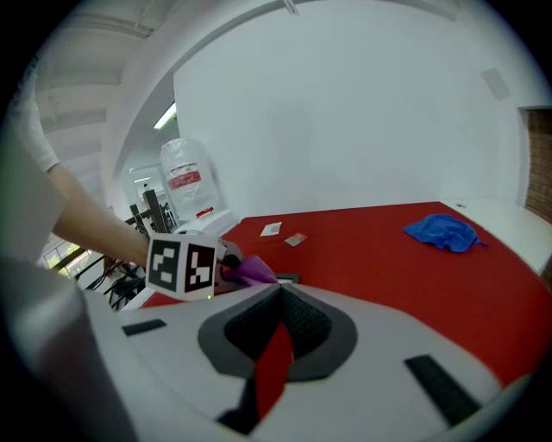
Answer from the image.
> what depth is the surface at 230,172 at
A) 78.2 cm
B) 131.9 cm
A) 78.2 cm
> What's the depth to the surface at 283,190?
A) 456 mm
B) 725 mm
B) 725 mm
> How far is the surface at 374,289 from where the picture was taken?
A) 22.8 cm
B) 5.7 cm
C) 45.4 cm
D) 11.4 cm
A) 22.8 cm
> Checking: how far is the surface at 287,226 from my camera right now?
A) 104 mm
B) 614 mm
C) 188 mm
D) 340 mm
B) 614 mm
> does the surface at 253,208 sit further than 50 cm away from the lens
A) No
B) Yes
B) Yes
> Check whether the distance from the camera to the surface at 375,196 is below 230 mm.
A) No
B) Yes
A) No
